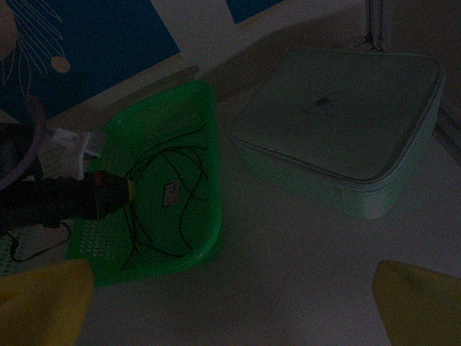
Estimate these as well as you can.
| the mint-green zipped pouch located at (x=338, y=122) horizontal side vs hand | right |
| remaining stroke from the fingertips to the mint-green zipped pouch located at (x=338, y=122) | 30 centimetres |
